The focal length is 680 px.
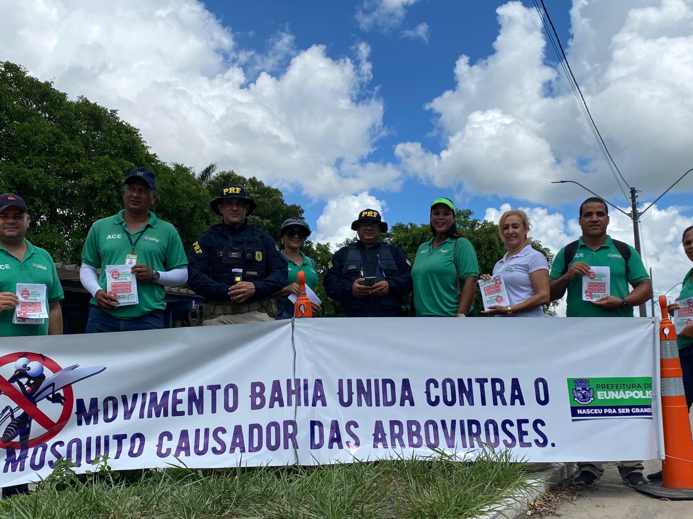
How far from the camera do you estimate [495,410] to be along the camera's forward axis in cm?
453

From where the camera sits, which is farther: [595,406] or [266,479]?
[595,406]

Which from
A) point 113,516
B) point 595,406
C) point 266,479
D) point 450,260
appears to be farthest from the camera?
point 450,260

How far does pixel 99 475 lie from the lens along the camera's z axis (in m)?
4.06

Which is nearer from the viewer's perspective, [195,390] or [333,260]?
[195,390]

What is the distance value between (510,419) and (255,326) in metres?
1.79

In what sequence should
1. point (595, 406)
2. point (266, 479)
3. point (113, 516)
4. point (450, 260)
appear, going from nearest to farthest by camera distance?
point (113, 516) < point (266, 479) < point (595, 406) < point (450, 260)

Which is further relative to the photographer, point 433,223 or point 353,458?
point 433,223

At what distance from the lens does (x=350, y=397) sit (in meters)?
4.38

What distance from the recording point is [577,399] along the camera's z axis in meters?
4.60

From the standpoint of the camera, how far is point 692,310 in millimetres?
4981

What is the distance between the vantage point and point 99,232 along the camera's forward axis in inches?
187

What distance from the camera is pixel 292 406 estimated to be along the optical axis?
4.27 m

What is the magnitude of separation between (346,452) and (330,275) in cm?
187

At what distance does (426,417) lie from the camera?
444 cm

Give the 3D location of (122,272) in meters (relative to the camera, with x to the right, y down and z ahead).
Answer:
(-1.48, 0.09, 4.52)

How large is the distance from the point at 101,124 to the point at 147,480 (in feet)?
74.5

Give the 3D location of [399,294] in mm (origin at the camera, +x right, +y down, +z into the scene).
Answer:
(440, 293, 5666)

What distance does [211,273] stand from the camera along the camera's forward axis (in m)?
5.16

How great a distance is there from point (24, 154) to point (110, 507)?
2112 centimetres

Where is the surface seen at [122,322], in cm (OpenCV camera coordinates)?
(-150, 42, 460)

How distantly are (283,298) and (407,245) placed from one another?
27.0 meters

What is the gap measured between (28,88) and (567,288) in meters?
23.4
